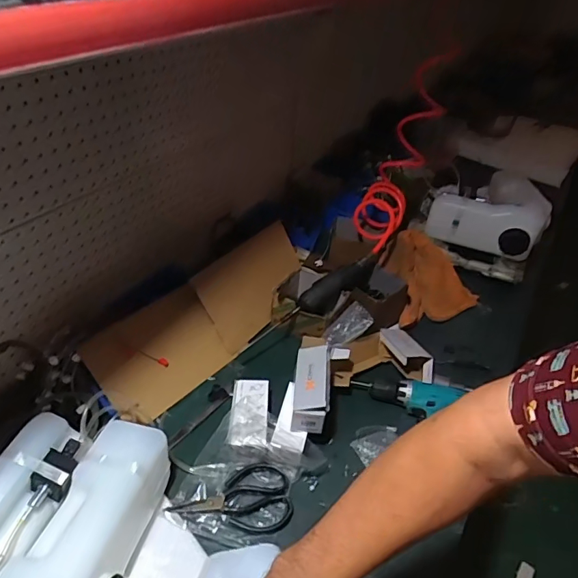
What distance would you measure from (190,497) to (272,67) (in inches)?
37.00

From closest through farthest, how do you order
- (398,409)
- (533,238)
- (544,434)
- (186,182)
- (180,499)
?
(544,434)
(180,499)
(398,409)
(186,182)
(533,238)

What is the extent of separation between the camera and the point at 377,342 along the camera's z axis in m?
0.952

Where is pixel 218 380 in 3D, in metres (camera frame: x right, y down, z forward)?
(-0.136, 0.175, 0.873)

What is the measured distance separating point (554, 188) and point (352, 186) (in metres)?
0.883

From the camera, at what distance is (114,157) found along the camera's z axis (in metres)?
0.781

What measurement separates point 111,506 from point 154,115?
2.103 ft

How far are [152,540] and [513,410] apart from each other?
1.783 ft

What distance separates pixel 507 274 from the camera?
1141 mm

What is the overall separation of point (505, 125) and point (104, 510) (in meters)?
1.949

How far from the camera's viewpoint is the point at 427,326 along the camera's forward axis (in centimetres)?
103.7

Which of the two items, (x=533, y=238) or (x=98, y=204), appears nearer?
(x=98, y=204)

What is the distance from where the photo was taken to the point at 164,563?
62.5cm

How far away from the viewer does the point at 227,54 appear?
3.423 ft

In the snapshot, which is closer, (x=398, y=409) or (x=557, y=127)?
(x=398, y=409)

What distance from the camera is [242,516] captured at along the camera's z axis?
2.253ft

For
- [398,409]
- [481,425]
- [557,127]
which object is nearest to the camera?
[481,425]

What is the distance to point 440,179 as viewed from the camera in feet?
4.862

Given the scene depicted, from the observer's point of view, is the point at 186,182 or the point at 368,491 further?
the point at 186,182

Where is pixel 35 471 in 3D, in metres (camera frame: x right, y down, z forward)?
(-0.327, 0.236, 0.587)

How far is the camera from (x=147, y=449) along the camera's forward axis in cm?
63.0

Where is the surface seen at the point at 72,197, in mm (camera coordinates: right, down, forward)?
(-352, -148, 736)

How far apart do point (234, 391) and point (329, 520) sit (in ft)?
1.444
